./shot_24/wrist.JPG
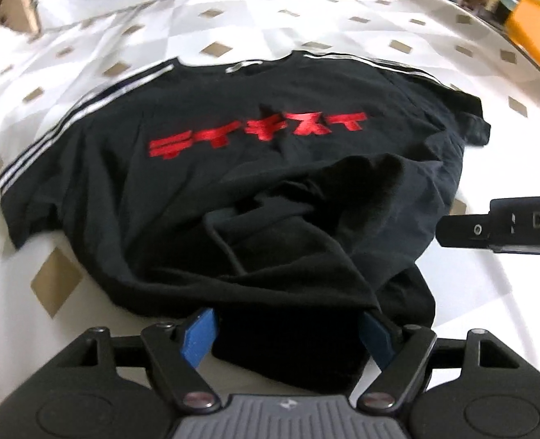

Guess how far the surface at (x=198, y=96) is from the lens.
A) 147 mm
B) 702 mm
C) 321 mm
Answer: C)
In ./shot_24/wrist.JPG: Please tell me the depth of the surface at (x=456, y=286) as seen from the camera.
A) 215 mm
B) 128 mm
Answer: A)
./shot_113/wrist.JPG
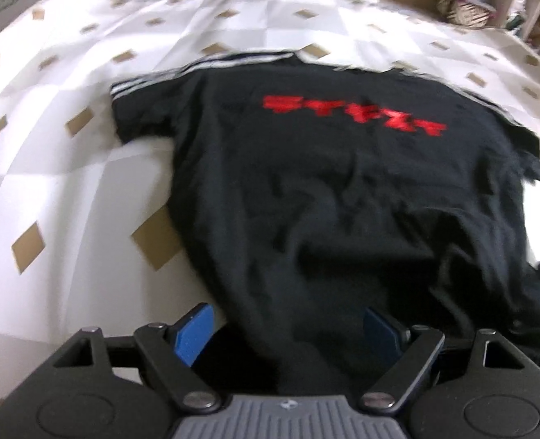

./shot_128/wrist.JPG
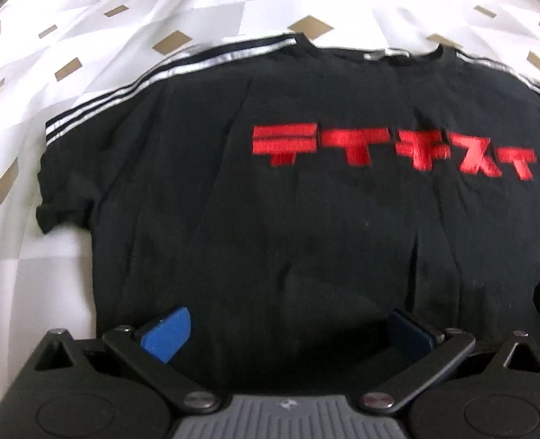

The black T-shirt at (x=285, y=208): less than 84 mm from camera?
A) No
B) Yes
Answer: A)
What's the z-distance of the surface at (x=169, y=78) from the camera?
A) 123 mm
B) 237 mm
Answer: B)
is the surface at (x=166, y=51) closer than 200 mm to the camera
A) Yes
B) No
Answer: B)
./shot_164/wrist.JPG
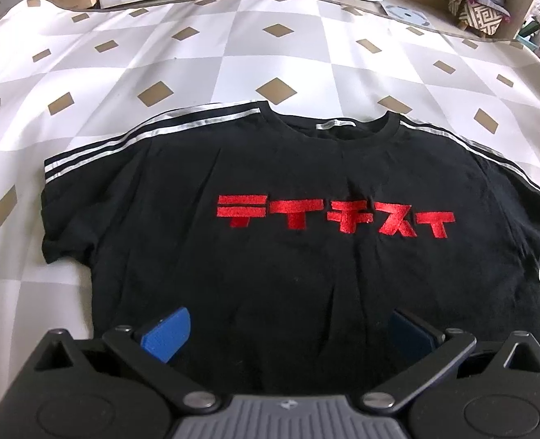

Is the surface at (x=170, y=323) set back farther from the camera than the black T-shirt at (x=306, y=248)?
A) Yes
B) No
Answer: B)
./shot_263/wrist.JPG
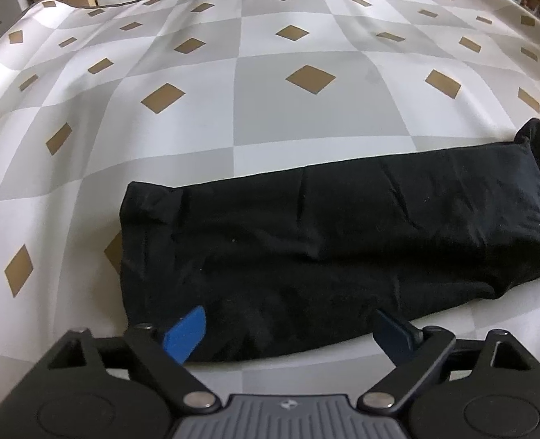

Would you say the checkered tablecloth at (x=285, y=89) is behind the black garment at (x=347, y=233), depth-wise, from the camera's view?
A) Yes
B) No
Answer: A)
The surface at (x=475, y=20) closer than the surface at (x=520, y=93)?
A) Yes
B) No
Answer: B)
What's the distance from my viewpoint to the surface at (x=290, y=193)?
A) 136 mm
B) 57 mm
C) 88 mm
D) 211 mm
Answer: D)
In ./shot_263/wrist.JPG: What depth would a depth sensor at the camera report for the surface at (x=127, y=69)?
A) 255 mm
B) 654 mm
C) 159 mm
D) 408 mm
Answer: D)
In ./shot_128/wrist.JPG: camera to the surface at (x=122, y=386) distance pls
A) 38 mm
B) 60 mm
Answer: B)
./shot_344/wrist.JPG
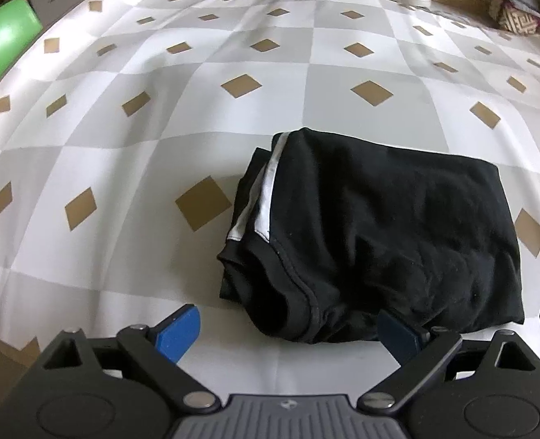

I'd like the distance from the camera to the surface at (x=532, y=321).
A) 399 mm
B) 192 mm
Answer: B)
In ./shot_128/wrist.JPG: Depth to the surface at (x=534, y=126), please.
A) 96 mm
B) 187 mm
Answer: B)
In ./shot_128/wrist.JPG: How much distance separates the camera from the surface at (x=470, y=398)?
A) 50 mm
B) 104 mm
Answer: A)
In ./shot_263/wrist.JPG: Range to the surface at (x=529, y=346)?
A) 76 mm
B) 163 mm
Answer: B)
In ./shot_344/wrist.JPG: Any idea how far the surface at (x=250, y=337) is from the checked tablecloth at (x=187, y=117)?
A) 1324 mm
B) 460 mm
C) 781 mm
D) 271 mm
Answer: D)
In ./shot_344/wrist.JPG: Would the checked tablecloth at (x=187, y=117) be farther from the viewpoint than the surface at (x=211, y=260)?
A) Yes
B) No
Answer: A)
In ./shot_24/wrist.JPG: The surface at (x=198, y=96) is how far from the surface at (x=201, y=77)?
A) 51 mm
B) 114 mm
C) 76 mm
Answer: A)
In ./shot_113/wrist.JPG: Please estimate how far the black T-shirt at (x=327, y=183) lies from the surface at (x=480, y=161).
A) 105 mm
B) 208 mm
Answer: B)
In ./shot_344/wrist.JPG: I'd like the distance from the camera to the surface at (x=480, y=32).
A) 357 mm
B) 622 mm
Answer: B)
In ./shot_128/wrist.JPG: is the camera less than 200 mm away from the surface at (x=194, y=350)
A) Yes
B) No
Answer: A)
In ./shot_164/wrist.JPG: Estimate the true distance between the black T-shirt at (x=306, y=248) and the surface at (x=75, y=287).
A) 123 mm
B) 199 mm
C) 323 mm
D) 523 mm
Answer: B)
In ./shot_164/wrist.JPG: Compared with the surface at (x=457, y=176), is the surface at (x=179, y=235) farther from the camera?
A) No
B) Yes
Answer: A)
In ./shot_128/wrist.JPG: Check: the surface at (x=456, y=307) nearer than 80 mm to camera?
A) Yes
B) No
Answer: B)
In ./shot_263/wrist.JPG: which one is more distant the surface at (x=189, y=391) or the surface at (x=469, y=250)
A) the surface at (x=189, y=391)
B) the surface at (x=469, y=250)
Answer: B)
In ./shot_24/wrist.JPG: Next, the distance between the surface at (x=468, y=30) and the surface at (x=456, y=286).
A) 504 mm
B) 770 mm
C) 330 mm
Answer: B)
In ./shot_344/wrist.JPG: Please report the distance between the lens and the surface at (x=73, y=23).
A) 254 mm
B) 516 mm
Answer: B)
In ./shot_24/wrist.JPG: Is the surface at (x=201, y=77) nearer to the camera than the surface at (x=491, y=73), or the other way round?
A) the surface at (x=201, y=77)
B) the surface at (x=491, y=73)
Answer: A)
